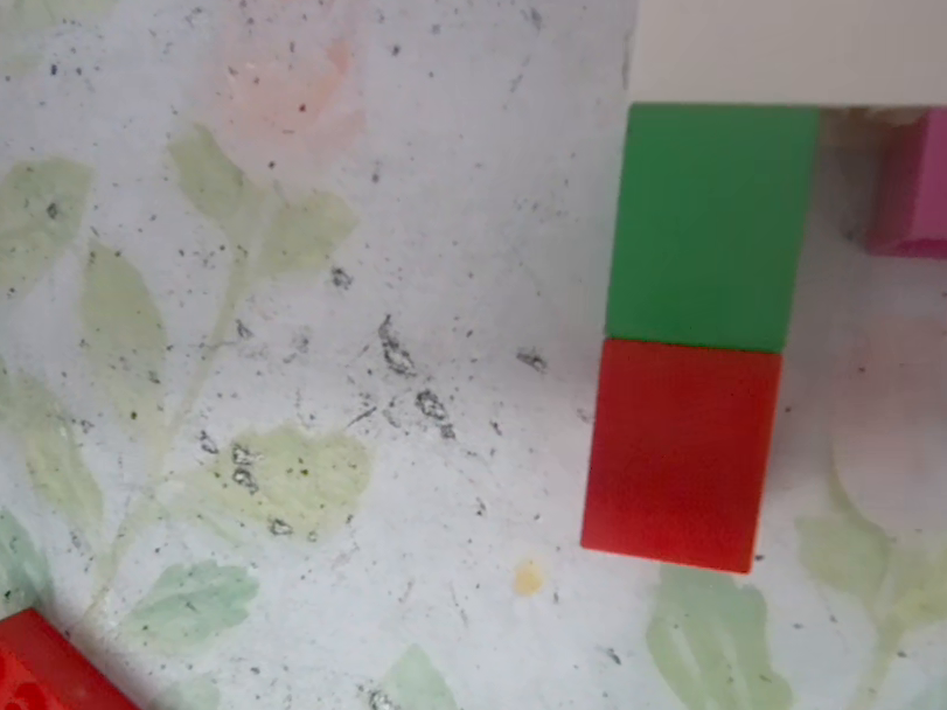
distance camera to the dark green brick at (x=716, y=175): 13.7 cm
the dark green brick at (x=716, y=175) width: 3.1 cm
